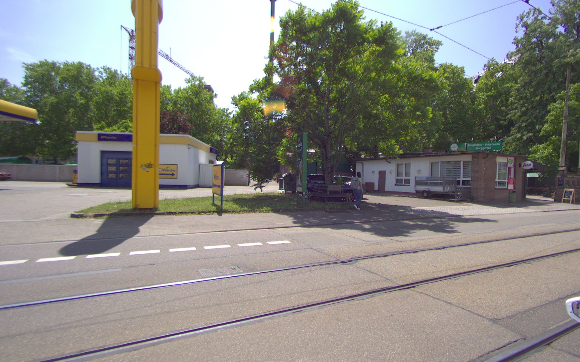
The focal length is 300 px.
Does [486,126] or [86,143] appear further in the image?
[486,126]

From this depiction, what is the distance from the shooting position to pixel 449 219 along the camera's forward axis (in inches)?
435

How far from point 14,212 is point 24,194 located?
6.52 m

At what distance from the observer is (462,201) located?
1928 centimetres

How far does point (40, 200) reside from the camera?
13.0 m

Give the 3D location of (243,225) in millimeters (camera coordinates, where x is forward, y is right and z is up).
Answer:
(8825, -1433, -1218)

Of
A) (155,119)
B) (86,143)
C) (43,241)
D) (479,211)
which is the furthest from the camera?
(86,143)

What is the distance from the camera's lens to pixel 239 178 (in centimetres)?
3877

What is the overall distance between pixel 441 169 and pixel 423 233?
57.5 ft

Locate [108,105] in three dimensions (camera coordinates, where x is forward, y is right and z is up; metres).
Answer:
(46.15, -28.48, 11.65)

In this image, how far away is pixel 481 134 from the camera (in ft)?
177

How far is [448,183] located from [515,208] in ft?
16.7

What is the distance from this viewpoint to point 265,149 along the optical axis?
14.1 metres

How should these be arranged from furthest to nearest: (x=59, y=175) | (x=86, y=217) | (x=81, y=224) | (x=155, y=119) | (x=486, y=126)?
1. (x=486, y=126)
2. (x=59, y=175)
3. (x=155, y=119)
4. (x=86, y=217)
5. (x=81, y=224)

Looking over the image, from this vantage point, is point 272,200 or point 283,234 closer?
point 283,234

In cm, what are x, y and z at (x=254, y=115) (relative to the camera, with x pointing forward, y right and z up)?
(1488, -188, 325)

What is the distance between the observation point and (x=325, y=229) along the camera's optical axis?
852 centimetres

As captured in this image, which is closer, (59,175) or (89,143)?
(89,143)

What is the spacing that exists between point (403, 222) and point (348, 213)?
7.88 ft

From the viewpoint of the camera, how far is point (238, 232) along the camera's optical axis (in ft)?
25.3

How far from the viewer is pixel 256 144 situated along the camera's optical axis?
48.0 feet

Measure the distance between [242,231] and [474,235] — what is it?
6.25 meters

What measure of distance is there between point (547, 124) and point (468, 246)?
31.5 m
